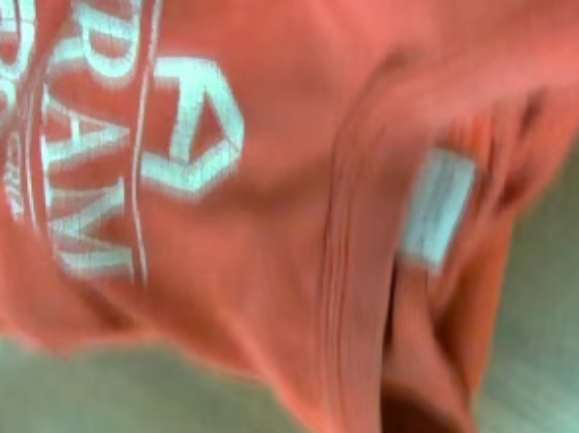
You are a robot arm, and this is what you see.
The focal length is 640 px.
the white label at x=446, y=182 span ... 1.3 inches
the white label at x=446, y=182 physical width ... 0.6 inches
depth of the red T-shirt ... 7.3 inches
